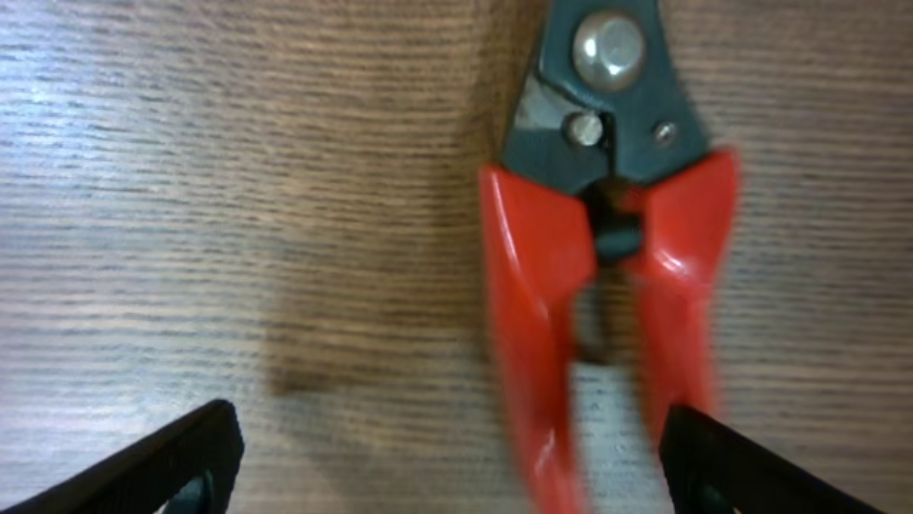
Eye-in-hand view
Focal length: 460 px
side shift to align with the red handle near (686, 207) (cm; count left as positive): -4.4
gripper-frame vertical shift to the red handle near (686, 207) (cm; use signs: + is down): -4.3
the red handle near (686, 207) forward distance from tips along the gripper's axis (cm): 1.1
